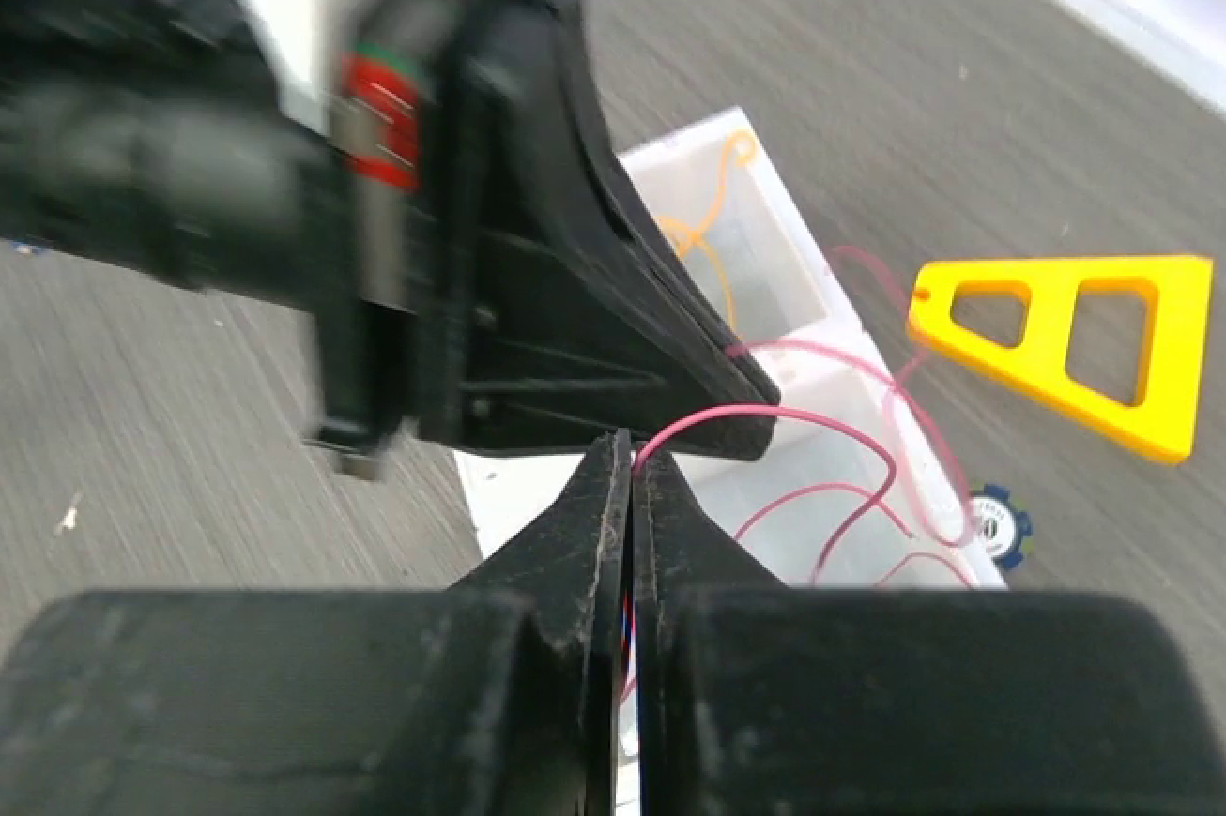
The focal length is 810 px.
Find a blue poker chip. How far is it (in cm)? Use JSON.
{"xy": [997, 511], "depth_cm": 35.2}
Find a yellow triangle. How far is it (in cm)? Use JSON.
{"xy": [1148, 423], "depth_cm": 34.3}
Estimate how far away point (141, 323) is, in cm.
46.9
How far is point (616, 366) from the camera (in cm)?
18.4
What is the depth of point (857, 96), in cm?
44.9
